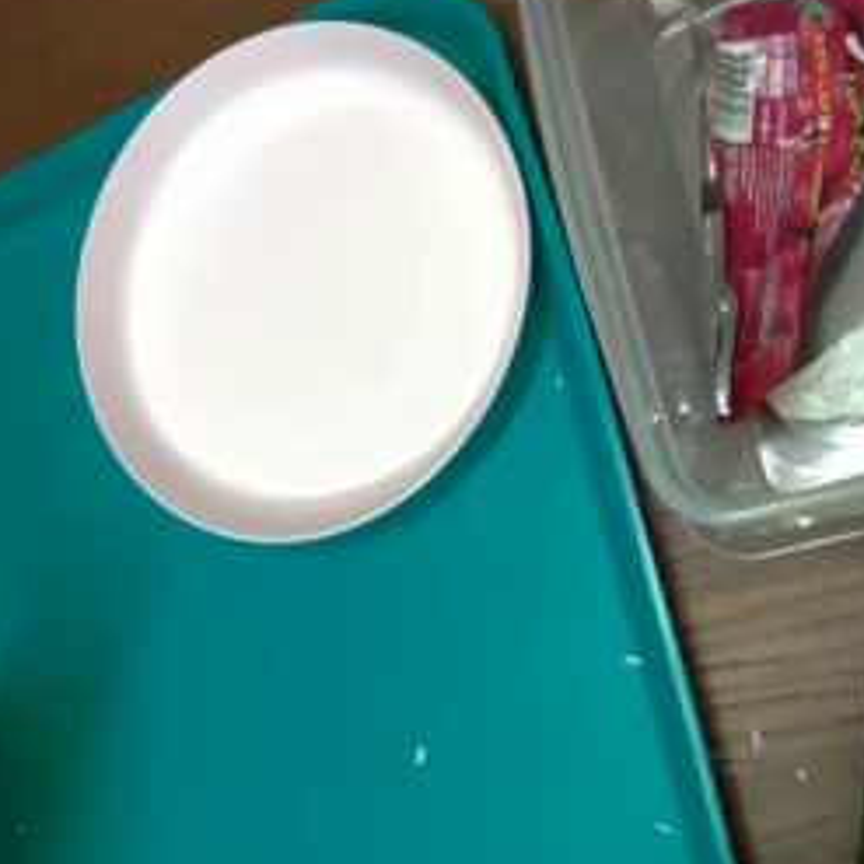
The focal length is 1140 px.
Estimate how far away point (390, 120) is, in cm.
40.8
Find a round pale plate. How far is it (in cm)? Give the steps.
Location: (313, 239)
Endpoints: (304, 26), (304, 536)
Span in pixels = 536 - 26 = 510 px
Real span: about 18.7 cm
Distance from the camera = focal length * real span / span in pixels = 1140 * 18.7 / 510 = 41.8 cm
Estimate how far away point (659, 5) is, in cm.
36.4
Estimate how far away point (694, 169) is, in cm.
35.1
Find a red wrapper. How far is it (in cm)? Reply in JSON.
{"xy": [802, 64], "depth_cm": 33.9}
